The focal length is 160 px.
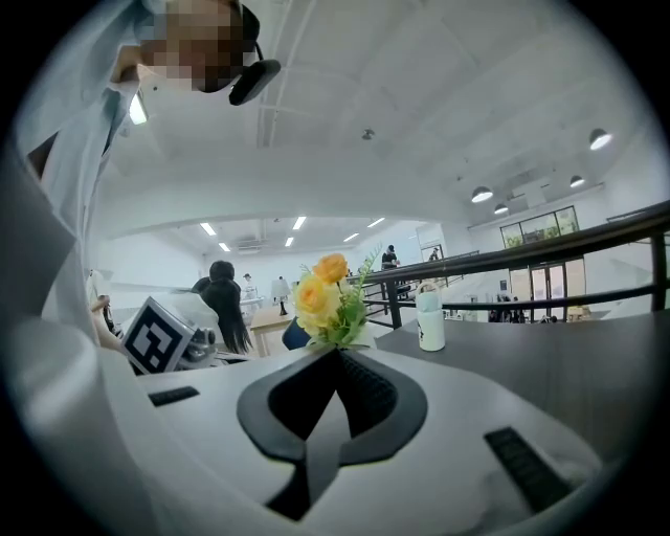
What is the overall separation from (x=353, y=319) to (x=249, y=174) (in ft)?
8.943

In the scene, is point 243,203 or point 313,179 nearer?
point 243,203

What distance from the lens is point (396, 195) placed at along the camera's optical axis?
3216mm

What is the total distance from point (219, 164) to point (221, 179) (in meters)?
0.265

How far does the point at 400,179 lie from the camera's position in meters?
3.243

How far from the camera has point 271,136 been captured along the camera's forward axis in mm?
1880

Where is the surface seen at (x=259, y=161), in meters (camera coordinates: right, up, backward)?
(-1.240, 1.614, -2.099)

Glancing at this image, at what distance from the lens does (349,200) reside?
2784 millimetres

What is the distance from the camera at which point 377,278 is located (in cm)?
117.9

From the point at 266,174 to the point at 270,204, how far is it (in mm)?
512

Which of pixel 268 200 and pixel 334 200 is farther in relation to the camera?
pixel 334 200

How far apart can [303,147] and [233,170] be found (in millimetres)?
1221

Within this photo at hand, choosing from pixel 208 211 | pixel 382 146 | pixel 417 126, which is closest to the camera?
pixel 208 211

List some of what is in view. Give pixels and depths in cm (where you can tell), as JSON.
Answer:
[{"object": "dark railing", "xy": [523, 262]}, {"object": "white bottle", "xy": [429, 320], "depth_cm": 42.5}]

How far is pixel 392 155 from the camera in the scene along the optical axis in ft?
9.507

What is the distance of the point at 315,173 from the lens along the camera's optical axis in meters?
2.489

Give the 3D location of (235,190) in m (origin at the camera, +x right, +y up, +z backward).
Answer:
(-1.522, 1.095, -1.986)

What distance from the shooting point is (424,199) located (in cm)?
359.5
